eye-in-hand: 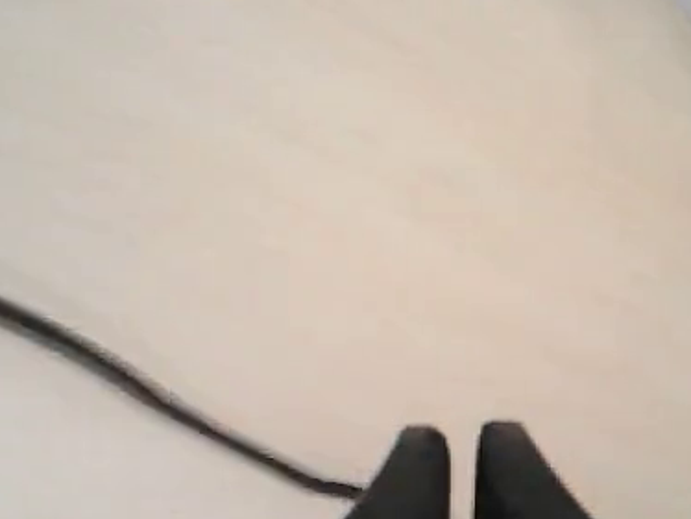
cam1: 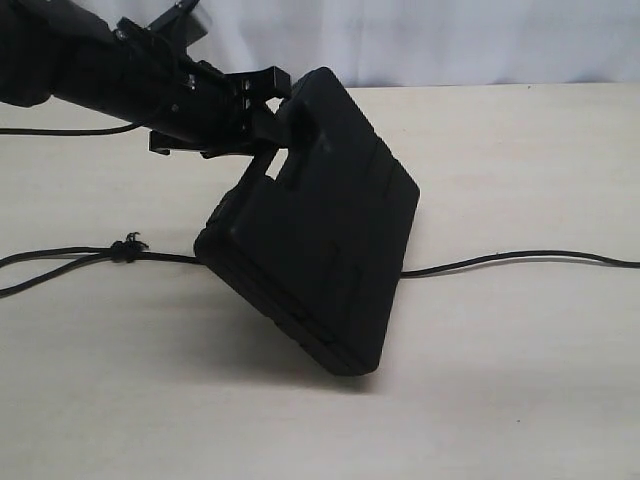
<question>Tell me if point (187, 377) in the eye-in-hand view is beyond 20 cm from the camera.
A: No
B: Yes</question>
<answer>B</answer>
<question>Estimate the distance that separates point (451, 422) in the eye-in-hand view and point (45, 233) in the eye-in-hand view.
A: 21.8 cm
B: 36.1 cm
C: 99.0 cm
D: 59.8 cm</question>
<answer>A</answer>
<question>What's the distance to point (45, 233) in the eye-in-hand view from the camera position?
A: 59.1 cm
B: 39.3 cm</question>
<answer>B</answer>
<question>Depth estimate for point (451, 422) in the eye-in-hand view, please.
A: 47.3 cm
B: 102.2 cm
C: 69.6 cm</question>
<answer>A</answer>
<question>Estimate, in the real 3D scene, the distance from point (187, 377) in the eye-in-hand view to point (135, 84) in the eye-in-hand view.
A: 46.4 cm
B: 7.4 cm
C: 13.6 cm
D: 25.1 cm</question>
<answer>C</answer>
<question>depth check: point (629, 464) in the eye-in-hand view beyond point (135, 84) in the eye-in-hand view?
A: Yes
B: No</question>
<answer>A</answer>
